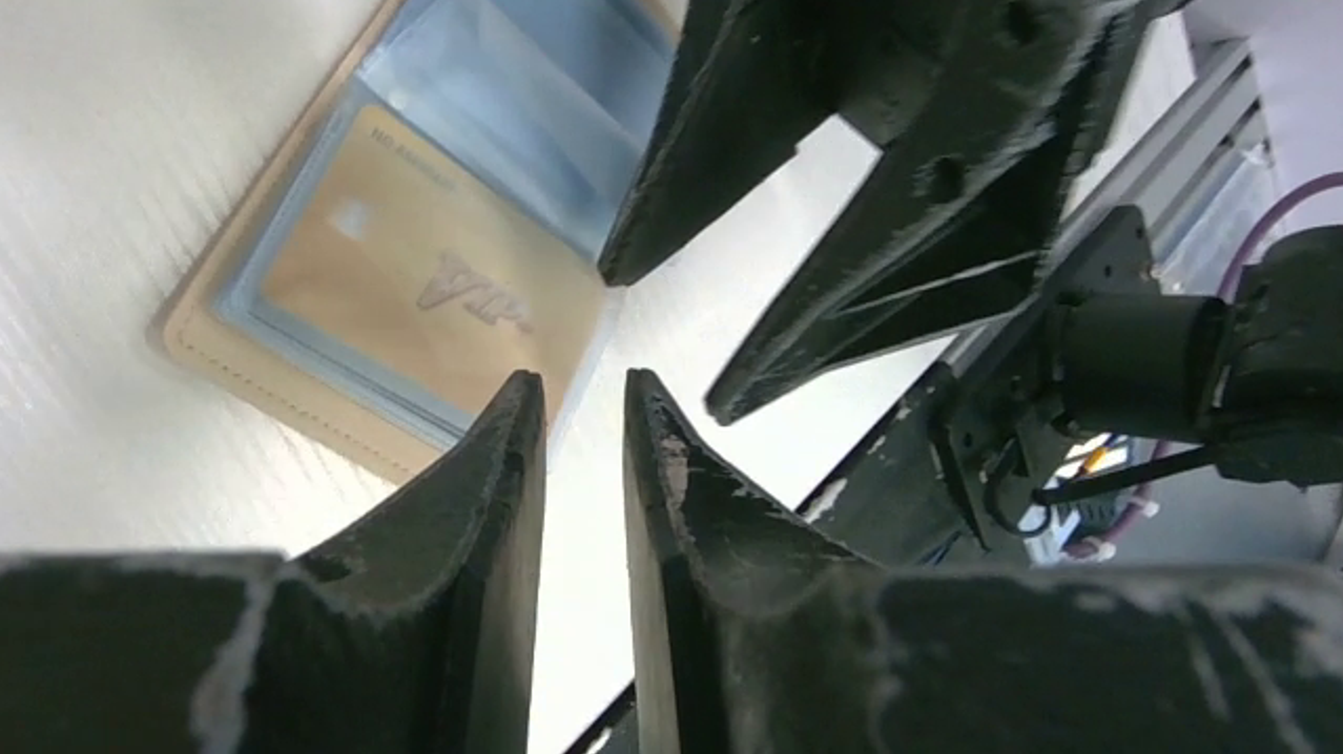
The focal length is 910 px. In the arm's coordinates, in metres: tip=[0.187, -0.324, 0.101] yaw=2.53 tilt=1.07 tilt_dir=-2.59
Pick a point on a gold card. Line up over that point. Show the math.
Gold card: at (421, 274)
Spot straight below the gripper: (383, 372)
Gap right in the picture ≈ 0.010 m
Gap up in the picture ≈ 0.024 m
Picture right, in the arm's axes = (cos(yaw), sin(yaw)) = (cos(2.53), sin(2.53)) = (-0.819, 0.574)
Picture up, in the arm's axes = (-sin(yaw), cos(yaw)) = (-0.574, -0.819)
Move = gap right × picture right + gap up × picture up = 0.010 × (-0.819, 0.574) + 0.024 × (-0.574, -0.819) = (-0.022, -0.014) m
Target = tip + move = (0.187, -0.324) + (-0.022, -0.014) = (0.165, -0.338) m
Distance to move = √((-0.022)² + (-0.014)²) = 0.026 m
Lined up to begin with (within 0.02 m)? 0.026 ≥ 0.02, so no
